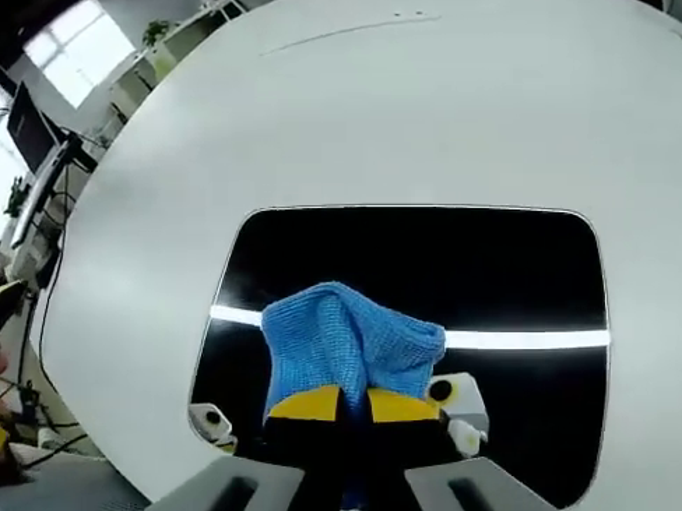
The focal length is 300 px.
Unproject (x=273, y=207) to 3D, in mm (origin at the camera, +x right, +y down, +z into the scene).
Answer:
(-48, -34, 203)

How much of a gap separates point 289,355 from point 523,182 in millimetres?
168

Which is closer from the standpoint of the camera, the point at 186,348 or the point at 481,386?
the point at 481,386

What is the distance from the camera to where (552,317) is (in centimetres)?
11.5

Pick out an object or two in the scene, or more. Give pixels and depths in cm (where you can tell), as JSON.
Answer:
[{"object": "glossy dark mirror", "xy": [503, 267]}, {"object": "soft knitted blue cloth", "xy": [343, 337], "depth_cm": 10.9}]

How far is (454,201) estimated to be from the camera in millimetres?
165

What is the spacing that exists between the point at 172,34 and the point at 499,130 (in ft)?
13.93

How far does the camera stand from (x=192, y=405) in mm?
154

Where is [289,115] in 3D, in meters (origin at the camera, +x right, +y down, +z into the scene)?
(-0.049, -0.136, 0.259)

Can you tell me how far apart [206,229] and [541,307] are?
23.8 centimetres

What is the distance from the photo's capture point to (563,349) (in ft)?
0.35

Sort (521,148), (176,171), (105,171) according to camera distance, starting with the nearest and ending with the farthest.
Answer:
1. (521,148)
2. (176,171)
3. (105,171)

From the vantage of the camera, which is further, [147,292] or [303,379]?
[147,292]

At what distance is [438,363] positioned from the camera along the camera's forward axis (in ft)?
0.41

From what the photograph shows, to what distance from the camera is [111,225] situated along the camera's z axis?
11.62 inches

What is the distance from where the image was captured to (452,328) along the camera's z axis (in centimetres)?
13.0

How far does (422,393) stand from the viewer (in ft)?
0.36

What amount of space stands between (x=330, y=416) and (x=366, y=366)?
2.8cm
